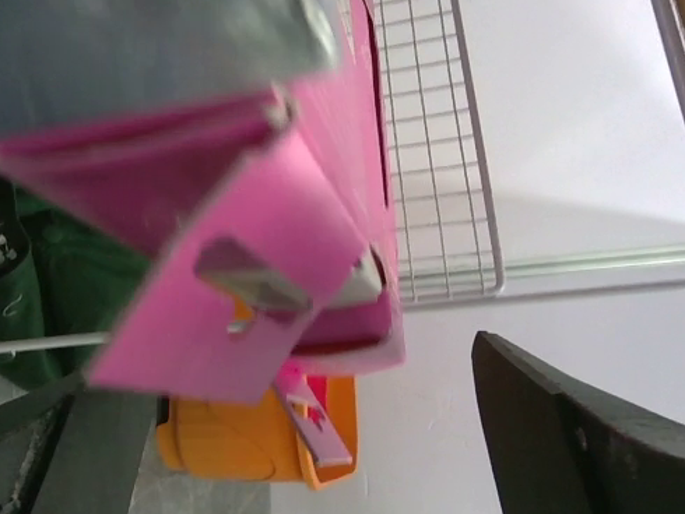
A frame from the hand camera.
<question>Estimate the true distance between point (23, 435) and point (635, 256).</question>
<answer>108.2 cm</answer>
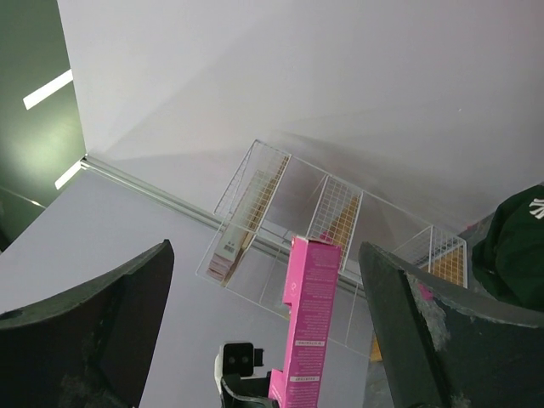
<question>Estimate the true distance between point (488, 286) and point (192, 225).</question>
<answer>73.4 cm</answer>
